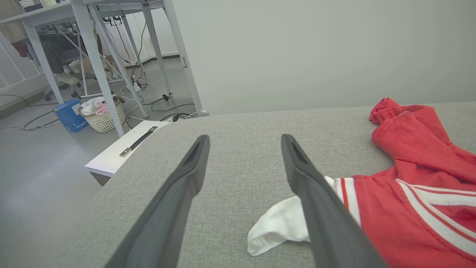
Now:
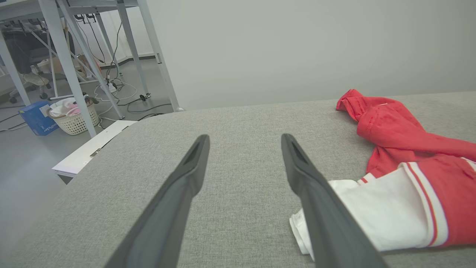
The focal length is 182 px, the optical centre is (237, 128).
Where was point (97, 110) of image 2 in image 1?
[124, 109]
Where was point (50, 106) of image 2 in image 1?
[81, 105]
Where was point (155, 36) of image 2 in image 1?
[181, 41]
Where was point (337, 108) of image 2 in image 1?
[370, 119]
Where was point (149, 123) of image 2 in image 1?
[177, 127]
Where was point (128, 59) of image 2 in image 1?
[152, 59]
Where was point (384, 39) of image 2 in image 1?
[421, 41]
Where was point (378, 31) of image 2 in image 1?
[415, 33]
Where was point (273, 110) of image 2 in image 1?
[301, 118]
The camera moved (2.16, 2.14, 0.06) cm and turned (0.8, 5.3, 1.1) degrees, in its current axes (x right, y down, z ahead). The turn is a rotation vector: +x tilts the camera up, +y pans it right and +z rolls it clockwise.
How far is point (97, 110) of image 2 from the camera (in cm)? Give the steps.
In image 1: (124, 109)
Lens distortion: small
Corrected for the turn = (124, 109) rotated by (-0.8, -5.3, -1.1) degrees = (99, 113)
Shift in y = 113 - 110 = 3 px, too small to triangulate
Depth by eye: about 140.3 cm
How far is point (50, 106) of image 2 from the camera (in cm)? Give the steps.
In image 1: (81, 105)
Lens distortion: too large to triangulate
Depth by eye: about 115.8 cm
